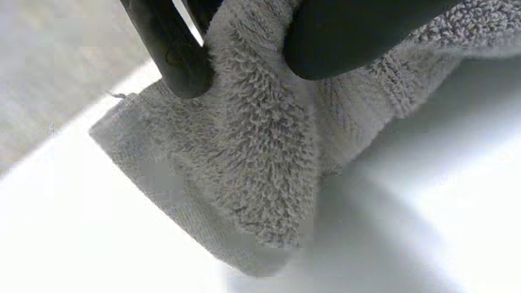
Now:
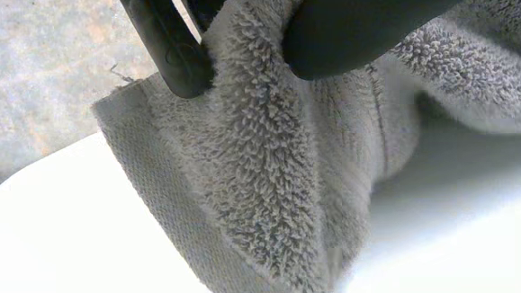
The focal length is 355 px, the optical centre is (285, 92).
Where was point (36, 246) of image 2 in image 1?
[21, 254]
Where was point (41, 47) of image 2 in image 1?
out of view
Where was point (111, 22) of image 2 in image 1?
[45, 4]
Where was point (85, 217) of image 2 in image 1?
[67, 212]
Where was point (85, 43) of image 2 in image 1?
[22, 33]
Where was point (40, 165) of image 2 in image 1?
[12, 174]
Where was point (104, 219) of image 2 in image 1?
[88, 209]
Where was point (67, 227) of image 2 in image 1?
[50, 227]
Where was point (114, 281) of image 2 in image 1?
[108, 267]
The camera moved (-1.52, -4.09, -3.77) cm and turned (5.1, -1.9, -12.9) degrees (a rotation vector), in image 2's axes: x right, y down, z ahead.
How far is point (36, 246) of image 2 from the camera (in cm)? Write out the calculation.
Same point in image 1: (21, 254)
Lens distortion: small
With the camera's turn undone = (21, 254) rotated by (-5.1, 1.9, 12.9) degrees = (-4, 225)
Shift in x = -4 − 36 = -40 px
Pixels from centre = -4 − 285 = -289 px
Depth = (focal length × move right − pixels from centre × move ahead) / shift = (355 × (-1.52) − (-289) × (-3.77)) / (-40) = (-539.6 − 1089.53) / (-40) = -1629.13 / (-40) = 40.7 cm
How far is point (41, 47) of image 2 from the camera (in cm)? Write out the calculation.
Same point in image 1: out of view, so can't triangulate
Estimated depth ≈ 52.5 cm
